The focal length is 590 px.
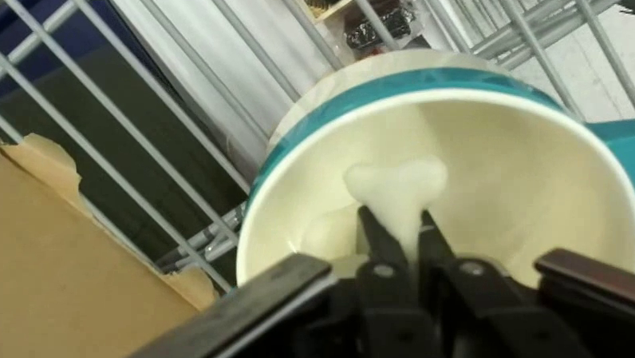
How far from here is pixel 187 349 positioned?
102 millimetres

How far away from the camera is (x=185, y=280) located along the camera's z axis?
26.8 centimetres

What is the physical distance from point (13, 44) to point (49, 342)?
0.51 m

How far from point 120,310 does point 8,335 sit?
45mm

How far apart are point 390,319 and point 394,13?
1.717 feet

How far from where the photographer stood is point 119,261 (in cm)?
25.1

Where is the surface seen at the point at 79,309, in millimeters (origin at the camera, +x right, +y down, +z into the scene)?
(-94, 52, 228)

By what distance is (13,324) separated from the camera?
0.21 metres

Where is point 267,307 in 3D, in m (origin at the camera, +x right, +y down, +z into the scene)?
(-0.010, 0.025, 0.113)

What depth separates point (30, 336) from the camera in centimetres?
20.9

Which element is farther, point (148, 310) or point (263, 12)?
point (263, 12)

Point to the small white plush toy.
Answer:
(396, 188)

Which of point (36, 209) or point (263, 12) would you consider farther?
point (263, 12)

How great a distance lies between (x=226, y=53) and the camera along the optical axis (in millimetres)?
639

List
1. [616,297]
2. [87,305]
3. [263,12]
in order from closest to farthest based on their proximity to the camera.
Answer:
[616,297] < [87,305] < [263,12]

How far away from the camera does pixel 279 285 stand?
0.398ft

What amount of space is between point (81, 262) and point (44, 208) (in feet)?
0.09

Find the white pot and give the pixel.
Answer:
(536, 162)

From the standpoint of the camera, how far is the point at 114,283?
0.24 meters
